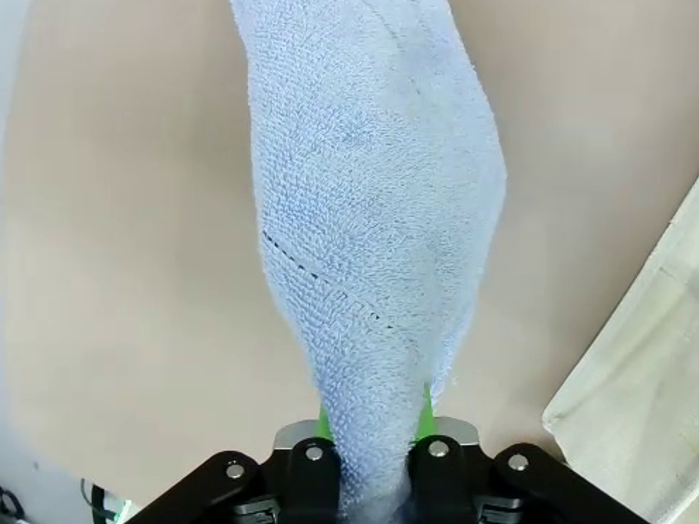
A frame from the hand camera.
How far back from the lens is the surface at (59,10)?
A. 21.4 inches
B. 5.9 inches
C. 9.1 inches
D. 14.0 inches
C.
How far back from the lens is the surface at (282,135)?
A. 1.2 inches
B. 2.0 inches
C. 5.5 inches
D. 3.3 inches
C.
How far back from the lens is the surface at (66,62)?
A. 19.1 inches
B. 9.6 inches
B.
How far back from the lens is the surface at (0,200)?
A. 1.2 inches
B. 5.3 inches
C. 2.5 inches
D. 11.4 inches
D.
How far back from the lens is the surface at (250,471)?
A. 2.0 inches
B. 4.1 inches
B.
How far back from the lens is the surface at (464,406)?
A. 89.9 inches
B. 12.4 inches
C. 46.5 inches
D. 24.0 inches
B.
